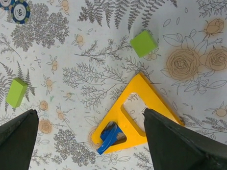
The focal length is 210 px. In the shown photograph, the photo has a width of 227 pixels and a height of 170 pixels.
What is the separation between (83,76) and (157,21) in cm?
13.5

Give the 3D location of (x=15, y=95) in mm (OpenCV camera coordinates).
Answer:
(-179, 20, 369)

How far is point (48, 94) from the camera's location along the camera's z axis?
362mm

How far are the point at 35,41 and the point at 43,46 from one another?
0.019 meters

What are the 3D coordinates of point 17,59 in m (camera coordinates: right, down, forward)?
(-0.174, -0.047, 0.370)

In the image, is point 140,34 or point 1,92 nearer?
point 140,34

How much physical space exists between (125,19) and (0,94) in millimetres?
284

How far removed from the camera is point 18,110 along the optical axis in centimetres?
39.0

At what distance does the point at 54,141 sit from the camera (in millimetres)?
374

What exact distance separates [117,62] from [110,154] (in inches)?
5.83

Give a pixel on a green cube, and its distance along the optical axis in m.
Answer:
(143, 43), 0.274 m

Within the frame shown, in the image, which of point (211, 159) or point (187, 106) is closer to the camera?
point (211, 159)

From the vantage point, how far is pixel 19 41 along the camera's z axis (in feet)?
1.194

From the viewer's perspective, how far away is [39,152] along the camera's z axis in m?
0.390

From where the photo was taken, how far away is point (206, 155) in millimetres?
73

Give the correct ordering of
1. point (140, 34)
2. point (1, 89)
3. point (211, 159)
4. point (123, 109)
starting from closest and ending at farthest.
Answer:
point (211, 159)
point (140, 34)
point (123, 109)
point (1, 89)

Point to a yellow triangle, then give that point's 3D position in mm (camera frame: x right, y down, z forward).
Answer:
[146, 100], at (44, 21, 294)

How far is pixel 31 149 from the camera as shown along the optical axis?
12.8 centimetres

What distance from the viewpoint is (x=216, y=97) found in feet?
0.921
